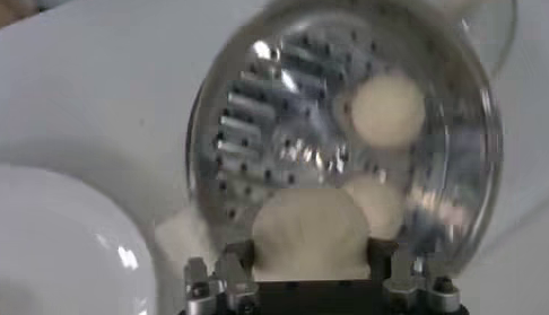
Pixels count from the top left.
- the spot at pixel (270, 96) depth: 0.370 m
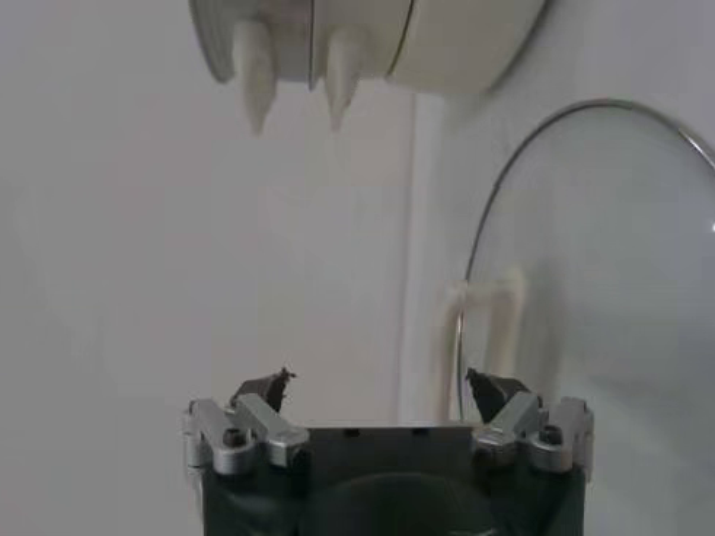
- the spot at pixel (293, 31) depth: 0.299 m
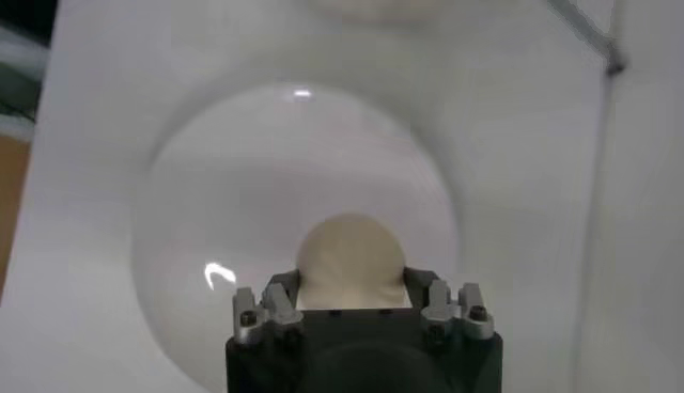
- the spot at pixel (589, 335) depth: 0.396 m
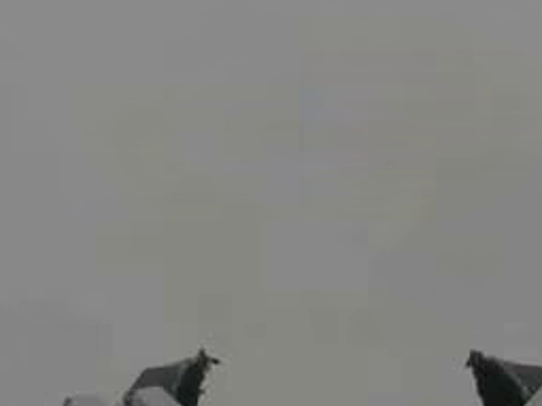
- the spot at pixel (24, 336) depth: 0.633 m
